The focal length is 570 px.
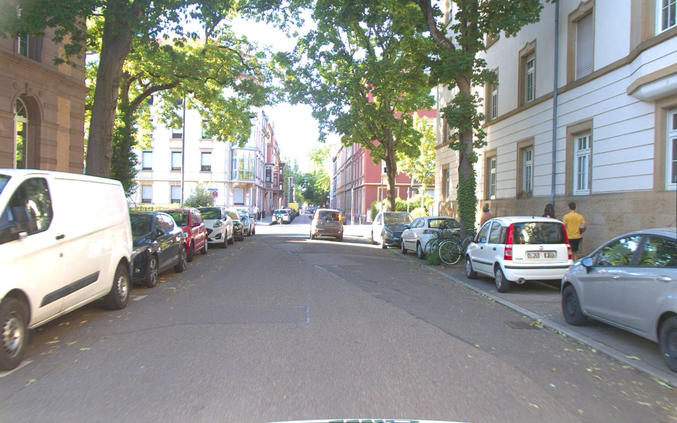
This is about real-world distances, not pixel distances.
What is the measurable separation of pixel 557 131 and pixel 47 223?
1497 cm

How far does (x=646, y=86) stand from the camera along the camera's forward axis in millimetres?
12544

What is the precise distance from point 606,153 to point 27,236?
1353cm

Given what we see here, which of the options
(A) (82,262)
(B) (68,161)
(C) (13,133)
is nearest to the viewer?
(A) (82,262)

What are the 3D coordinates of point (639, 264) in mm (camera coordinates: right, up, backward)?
(3590, -650, -6930)

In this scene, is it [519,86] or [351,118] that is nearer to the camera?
[519,86]

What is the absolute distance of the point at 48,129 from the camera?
24.4m

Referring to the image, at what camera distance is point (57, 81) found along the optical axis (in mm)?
25198

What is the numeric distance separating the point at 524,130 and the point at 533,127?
2.57ft

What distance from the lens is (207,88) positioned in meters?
31.9

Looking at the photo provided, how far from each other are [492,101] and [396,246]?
7345 millimetres

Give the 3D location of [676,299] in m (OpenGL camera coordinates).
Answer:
(3.54, -0.93, -6.07)

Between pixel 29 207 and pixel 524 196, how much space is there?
16870 mm

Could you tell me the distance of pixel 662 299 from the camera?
20.7 feet

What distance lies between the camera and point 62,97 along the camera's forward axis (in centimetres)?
2569

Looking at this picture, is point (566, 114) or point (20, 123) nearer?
point (566, 114)

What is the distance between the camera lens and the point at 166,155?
60.3 meters

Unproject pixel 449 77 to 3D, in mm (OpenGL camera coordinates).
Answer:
(3322, 3936, -17924)

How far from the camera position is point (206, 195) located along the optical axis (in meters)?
52.0

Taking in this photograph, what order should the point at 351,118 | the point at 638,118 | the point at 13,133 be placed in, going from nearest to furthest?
1. the point at 638,118
2. the point at 13,133
3. the point at 351,118

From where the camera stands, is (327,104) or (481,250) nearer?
(481,250)

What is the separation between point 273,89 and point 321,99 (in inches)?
115

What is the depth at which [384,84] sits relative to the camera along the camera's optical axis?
1136 inches
